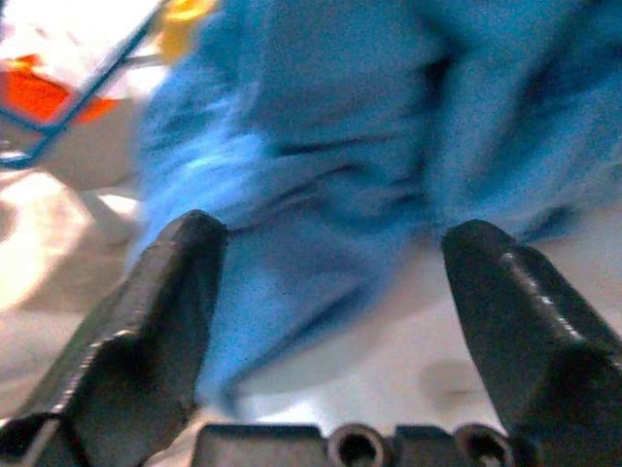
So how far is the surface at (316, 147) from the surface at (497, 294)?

0.071m

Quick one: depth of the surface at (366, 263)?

0.140m

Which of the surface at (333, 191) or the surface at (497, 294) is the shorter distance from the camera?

the surface at (497, 294)

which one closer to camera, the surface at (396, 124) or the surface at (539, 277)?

the surface at (539, 277)

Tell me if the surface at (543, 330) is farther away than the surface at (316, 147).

no

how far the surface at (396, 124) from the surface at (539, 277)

0.067m

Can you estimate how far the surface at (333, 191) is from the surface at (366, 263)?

0.029m

